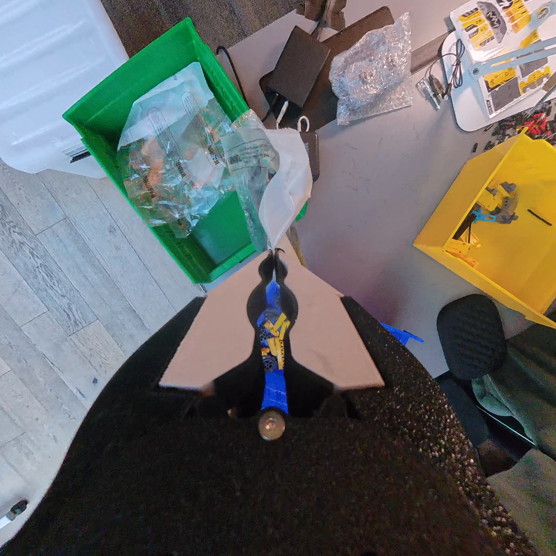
Query: Of the surface at <90, 213> and the surface at <485, 115>, is the latter farther from the camera?
Result: No
Query: distance from camera to the surface at <293, 274>?
Result: Approximately 112 mm
Query: So how far is the surface at <420, 165> from the surface at <90, 213>?
Result: Approximately 1270 mm
